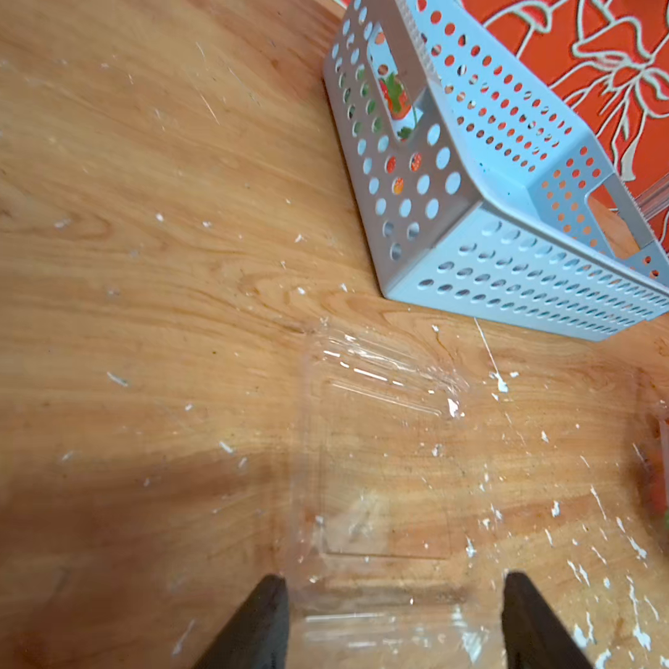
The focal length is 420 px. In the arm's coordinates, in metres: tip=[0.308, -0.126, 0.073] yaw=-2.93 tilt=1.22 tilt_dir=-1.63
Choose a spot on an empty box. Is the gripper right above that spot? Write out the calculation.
Empty box: at (373, 500)
Going straight down, the gripper lands at: (288, 622)
Gap right in the picture ≈ 0.030 m
Gap up in the picture ≈ 0.043 m
Picture right, in the arm's axes = (cos(yaw), sin(yaw)) = (cos(-2.93), sin(-2.93)) = (-0.978, -0.210)
Picture up, in the arm's axes = (-sin(yaw), cos(yaw)) = (0.210, -0.978)
Move = gap right × picture right + gap up × picture up = 0.030 × (-0.978, -0.210) + 0.043 × (0.210, -0.978) = (-0.020, -0.048) m
Goal = tip + move = (0.308, -0.126) + (-0.020, -0.048) = (0.288, -0.174) m
Length of the move = √((-0.020)² + (-0.048)²) = 0.052 m
Lined up (within 0.02 m)? 0.052 ≥ 0.02, so no
